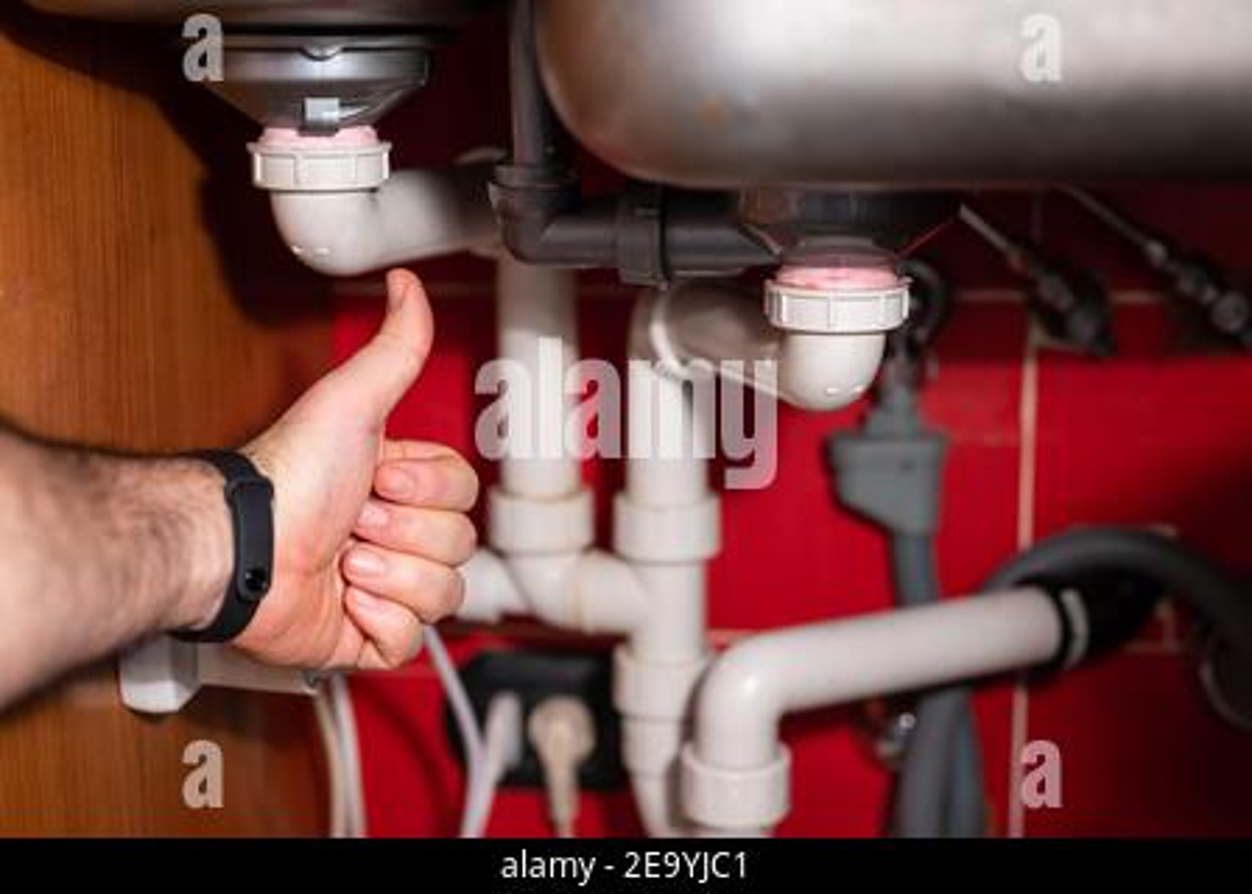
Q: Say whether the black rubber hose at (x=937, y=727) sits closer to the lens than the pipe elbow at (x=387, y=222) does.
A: No
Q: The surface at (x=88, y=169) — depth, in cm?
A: About 119.2 cm
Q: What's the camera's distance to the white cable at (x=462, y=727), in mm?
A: About 1431 mm
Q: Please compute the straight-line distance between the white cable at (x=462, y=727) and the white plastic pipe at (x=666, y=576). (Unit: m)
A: About 0.160 m
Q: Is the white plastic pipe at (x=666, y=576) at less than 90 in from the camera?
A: Yes
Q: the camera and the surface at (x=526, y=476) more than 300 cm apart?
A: No
